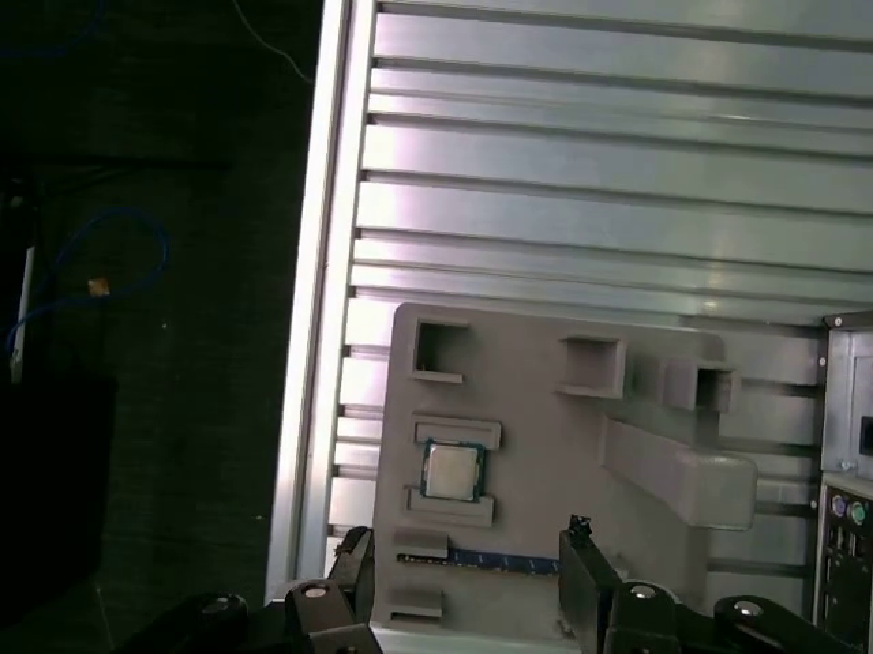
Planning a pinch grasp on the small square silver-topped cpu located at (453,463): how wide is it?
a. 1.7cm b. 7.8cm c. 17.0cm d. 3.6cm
d. 3.6cm
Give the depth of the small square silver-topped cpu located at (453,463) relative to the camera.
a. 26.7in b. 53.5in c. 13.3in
c. 13.3in
